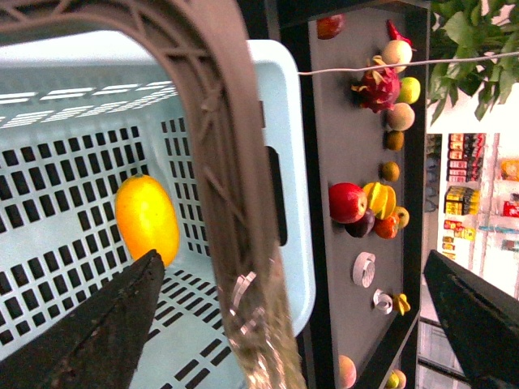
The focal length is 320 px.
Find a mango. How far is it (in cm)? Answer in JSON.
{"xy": [147, 220], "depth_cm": 32.8}
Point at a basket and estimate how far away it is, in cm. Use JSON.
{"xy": [74, 121], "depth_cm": 32.0}
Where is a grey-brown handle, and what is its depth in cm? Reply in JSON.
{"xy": [220, 162], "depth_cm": 7.1}
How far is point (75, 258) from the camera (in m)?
0.343
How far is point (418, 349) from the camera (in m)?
0.087
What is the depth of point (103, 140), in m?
0.349
